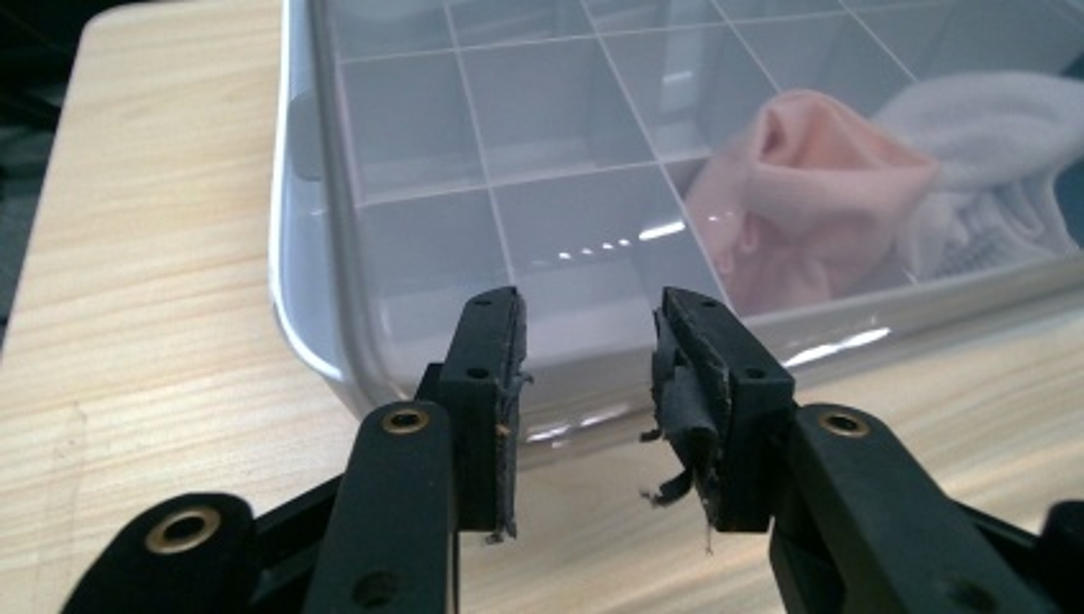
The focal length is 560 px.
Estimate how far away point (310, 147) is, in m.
0.174
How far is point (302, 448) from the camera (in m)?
0.197
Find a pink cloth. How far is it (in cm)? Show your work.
Location: (804, 198)
Edges: (712, 157), (878, 263)
Size in pixels = √((878 − 712)² + (263 − 157)²) = 197 px
Physical size ≈ 6.1 cm
Depth = focal length × physical size / size in pixels = 560 × 6.1 / 197 = 17.3 cm
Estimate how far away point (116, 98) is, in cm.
29.8
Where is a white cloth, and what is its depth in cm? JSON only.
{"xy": [995, 121], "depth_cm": 17.9}
